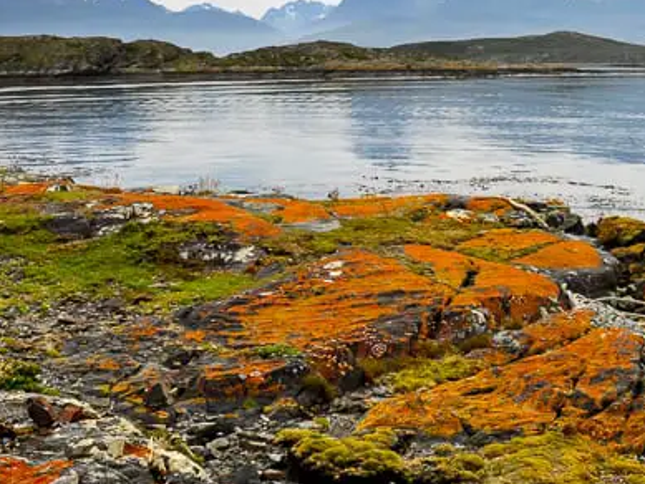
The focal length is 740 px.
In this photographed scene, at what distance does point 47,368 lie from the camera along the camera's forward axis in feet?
30.8

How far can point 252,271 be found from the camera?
13545mm

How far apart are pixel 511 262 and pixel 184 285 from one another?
593cm

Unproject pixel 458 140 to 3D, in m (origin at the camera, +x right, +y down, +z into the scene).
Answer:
(9.48, -7.08, 51.02)

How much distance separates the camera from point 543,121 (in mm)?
62330

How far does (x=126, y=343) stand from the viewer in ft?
33.8

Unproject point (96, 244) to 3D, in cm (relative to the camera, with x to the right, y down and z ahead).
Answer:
(-433, 6, 1516)

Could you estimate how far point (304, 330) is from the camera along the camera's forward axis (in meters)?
10.3

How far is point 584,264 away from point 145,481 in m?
10.6

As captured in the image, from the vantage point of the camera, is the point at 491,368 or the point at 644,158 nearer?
the point at 491,368

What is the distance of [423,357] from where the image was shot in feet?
33.0

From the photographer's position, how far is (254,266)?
1373cm

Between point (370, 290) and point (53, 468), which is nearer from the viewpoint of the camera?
point (53, 468)

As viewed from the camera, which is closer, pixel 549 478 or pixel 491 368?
pixel 549 478

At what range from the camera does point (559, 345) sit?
10.0 m

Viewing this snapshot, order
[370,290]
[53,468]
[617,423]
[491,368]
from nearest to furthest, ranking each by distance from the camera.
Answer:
[53,468] → [617,423] → [491,368] → [370,290]

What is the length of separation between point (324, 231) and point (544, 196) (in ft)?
56.5

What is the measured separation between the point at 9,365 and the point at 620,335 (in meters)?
7.41

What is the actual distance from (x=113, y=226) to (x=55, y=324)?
5.18m

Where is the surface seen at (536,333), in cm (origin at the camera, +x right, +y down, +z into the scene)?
(310, 134, 1047)

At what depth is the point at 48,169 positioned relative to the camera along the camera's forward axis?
38452 mm

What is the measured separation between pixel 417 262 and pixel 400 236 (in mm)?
2217

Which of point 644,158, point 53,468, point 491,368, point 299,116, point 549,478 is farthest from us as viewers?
point 299,116
